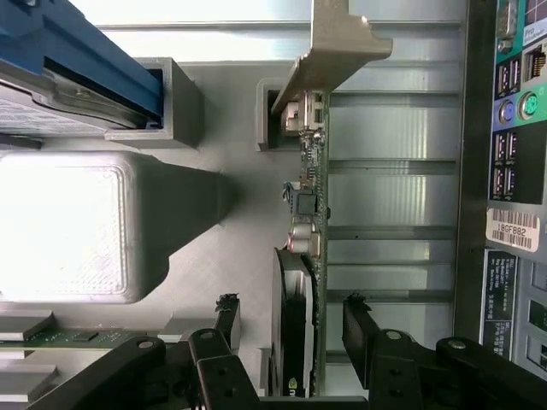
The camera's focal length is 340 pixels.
Comparing point column 217, row 95 with point column 75, row 76, the nearer to the camera is point column 75, row 76.
Point column 230, row 131 lies at roughly 19.8 centimetres from the camera.
The distance from point column 75, row 76 to point column 53, row 353 is 19.0 centimetres.
Point column 167, row 26 appears at a camera distance of 19.8 centimetres.
The distance between the lens and point column 53, row 353 is 21.0 centimetres.
Point column 444, row 314 appears at a camera distance of 20.7 centimetres.
